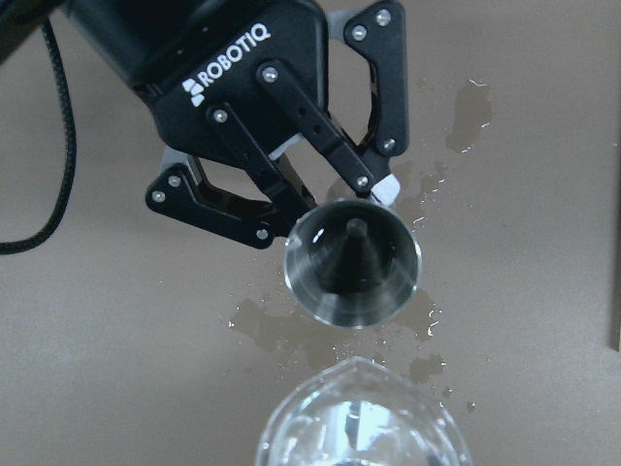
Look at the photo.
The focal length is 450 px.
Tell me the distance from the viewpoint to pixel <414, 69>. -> ~0.381 m.
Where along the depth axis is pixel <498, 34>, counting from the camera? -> ~0.377 m.
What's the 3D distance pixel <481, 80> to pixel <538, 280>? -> ~0.176 m.
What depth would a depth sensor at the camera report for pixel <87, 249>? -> ~0.400 m.
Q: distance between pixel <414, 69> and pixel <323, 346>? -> ~0.250 m.
